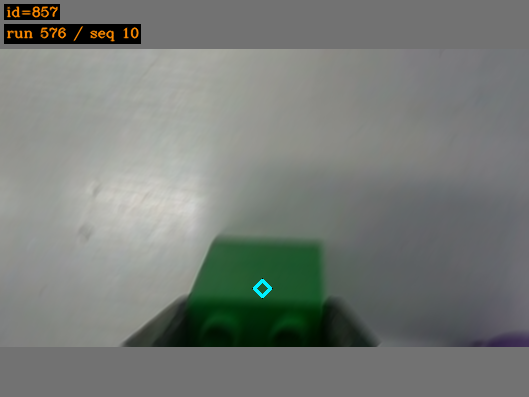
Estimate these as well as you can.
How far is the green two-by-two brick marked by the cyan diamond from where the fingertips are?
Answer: Approximately 0.014 metres
